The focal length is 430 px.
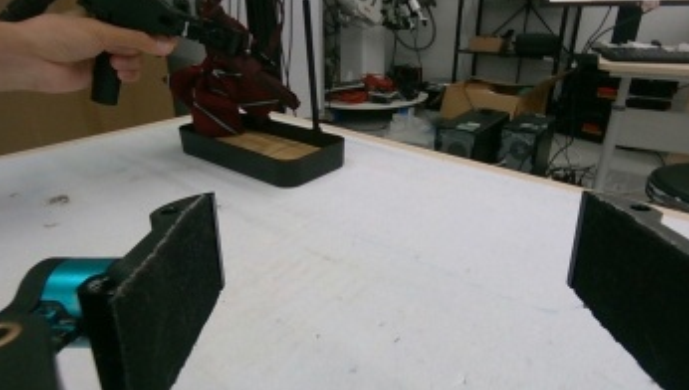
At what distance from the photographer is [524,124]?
1.753 meters

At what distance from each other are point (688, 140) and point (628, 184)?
504 millimetres

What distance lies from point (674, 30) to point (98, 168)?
2967 mm

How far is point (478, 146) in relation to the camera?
165.0cm

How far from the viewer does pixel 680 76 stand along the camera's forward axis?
1.148 m

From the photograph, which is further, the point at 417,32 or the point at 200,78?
the point at 417,32

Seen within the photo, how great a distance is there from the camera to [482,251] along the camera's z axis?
0.323 meters

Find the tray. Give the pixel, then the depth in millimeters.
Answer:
(257,164), 443 millimeters

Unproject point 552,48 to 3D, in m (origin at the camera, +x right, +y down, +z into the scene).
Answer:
(1.262, -0.888, 2.599)

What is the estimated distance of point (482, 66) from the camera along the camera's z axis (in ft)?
10.681

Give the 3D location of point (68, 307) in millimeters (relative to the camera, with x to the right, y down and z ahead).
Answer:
(-43, 18, 67)

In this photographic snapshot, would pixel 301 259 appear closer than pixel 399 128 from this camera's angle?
Yes

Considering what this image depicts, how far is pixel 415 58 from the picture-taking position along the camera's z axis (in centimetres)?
351.5

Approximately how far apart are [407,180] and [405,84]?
289.3 centimetres

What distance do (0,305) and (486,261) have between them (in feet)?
1.056

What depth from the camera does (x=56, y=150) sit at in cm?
54.7

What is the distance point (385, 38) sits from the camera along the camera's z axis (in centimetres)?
335.9

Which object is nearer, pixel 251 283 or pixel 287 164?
pixel 251 283

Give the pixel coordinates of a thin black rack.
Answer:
[309, 60]
